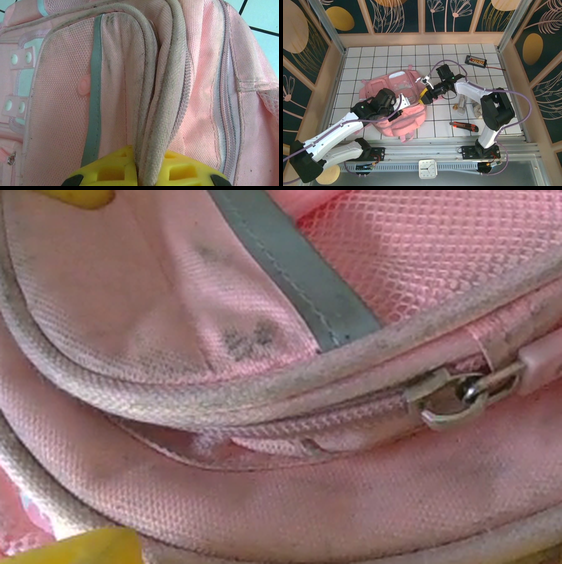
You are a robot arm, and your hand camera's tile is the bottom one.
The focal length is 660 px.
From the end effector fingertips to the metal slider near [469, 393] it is 2.9 centimeters.
